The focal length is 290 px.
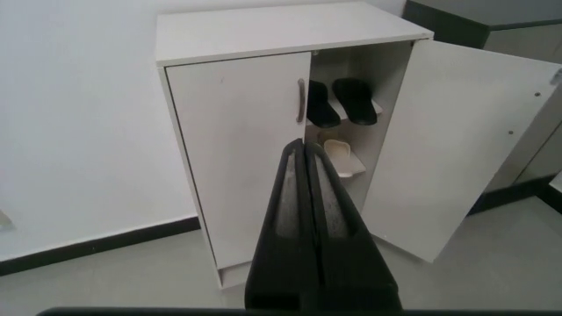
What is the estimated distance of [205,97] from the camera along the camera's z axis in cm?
47.9

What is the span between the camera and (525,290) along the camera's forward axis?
3.389ft

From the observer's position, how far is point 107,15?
0.611 m

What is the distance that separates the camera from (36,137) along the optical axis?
72.5 cm

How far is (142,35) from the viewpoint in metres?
0.652

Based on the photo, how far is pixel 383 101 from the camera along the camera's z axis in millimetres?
728

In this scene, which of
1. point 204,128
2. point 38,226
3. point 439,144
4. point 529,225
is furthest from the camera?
point 529,225

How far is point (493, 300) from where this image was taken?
1.003 m

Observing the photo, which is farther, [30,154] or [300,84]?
[30,154]

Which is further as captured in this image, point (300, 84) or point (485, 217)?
point (485, 217)

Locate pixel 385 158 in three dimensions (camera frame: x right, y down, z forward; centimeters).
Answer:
(27.5, -0.7, 75.7)

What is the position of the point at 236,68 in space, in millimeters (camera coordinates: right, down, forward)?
(-70, -149, 468)

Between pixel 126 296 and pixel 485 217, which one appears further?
pixel 485 217

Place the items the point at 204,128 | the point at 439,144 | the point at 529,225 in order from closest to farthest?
the point at 204,128 < the point at 439,144 < the point at 529,225

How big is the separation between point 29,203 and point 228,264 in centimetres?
60.9

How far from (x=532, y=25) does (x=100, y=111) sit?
1.032 meters

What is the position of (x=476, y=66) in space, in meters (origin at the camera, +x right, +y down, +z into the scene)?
(0.365, -0.177, 0.534)

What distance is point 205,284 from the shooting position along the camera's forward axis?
970mm

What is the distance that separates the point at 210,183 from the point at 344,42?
375 mm

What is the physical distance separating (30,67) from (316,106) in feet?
2.113

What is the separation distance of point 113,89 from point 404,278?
3.549 feet

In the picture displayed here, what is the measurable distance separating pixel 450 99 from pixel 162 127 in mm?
716

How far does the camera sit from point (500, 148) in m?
0.591
